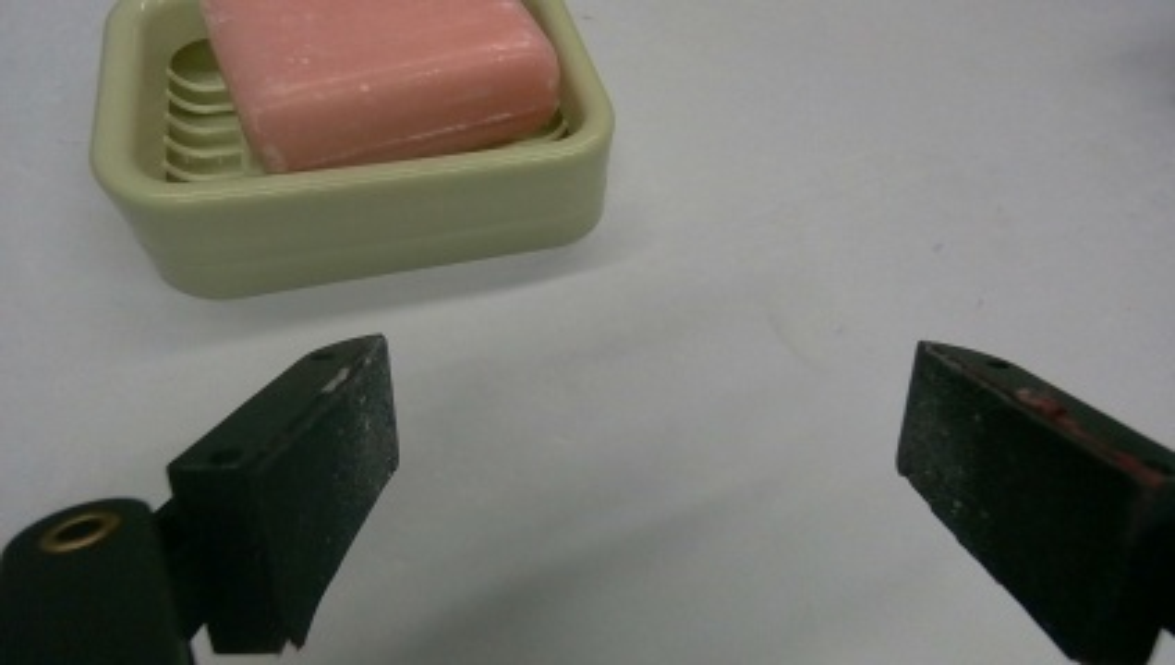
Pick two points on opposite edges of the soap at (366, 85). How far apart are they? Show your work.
Physical span ≈ 7.6 cm
Endpoints: (228, 85), (558, 85)
Apparent span = 558 − 228 = 330 px
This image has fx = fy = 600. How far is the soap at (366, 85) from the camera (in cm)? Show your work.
Distance from the camera = focal length × physical span ÷ apparent span = 600 × 7.6 ÷ 330 = 13.8 cm
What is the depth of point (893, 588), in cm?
13.8
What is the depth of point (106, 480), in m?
0.127
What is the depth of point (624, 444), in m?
0.147
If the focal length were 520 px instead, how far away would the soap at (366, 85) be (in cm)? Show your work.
Distance from the camera = focal length × physical span ÷ apparent span = 520 × 7.6 ÷ 330 = 12.0 cm
